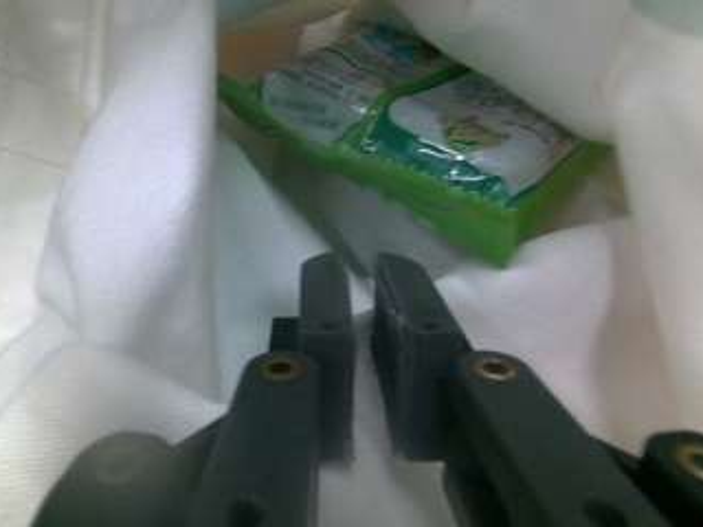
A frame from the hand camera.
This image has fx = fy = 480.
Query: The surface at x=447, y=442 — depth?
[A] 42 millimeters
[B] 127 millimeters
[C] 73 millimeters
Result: [C] 73 millimeters
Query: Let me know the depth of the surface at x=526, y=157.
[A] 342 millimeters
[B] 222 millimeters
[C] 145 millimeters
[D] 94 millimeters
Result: [C] 145 millimeters
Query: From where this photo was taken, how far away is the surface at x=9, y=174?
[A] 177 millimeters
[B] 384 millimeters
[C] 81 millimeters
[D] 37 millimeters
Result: [A] 177 millimeters
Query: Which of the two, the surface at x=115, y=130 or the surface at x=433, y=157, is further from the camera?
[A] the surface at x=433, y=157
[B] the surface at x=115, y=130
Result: [A] the surface at x=433, y=157
